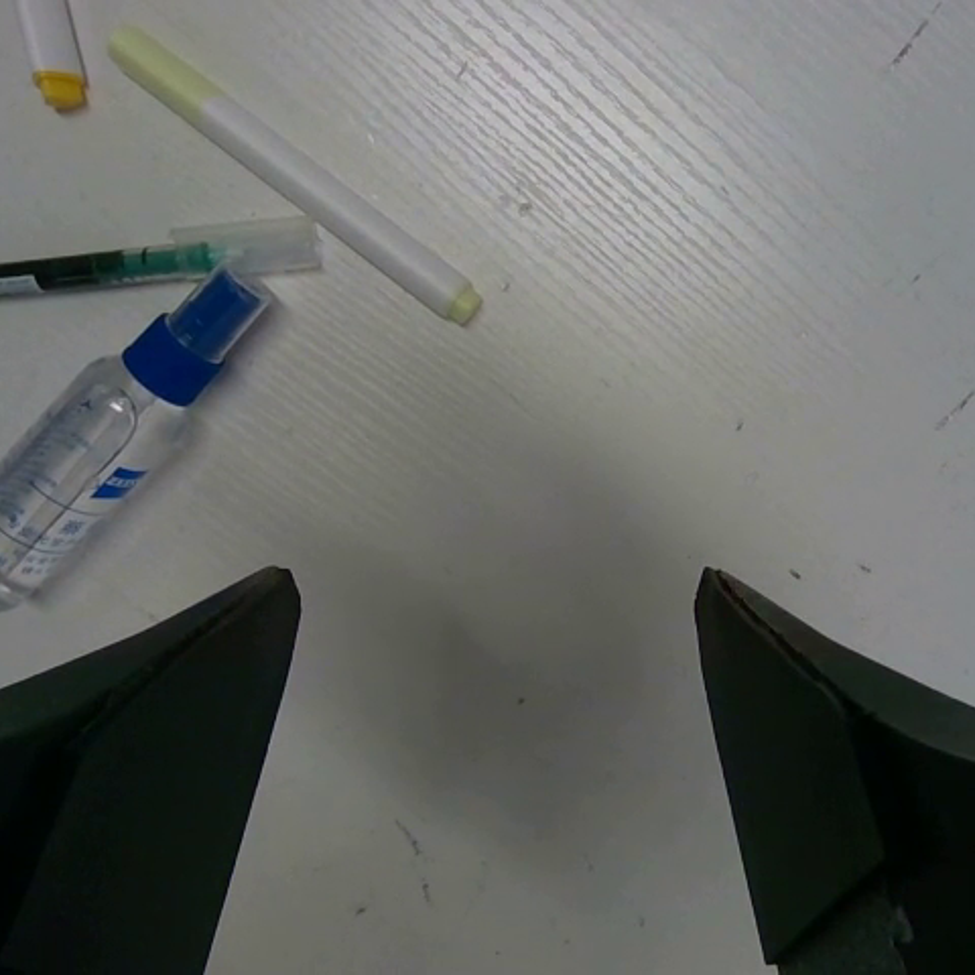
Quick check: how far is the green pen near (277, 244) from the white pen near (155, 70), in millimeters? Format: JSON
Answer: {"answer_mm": 56}
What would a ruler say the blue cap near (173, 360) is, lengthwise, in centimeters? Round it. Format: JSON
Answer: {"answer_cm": 4}
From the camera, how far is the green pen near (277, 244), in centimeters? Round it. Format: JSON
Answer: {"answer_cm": 23}
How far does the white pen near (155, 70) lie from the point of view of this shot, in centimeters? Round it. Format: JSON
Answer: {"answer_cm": 22}
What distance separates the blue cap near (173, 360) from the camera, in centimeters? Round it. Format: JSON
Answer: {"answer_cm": 22}
